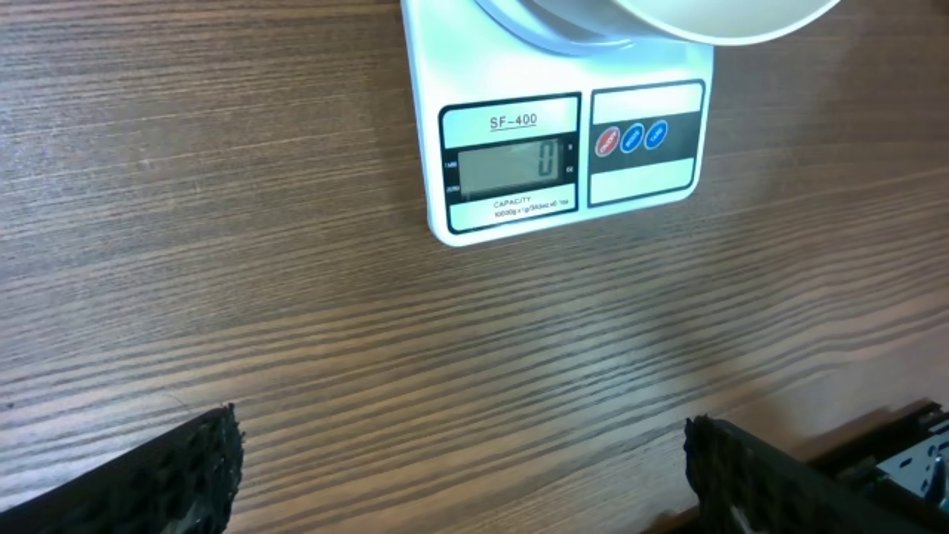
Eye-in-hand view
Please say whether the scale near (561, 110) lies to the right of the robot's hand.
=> Yes
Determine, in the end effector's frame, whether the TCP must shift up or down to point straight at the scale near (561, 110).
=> Go up.
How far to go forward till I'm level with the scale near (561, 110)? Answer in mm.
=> I'd say 152 mm.
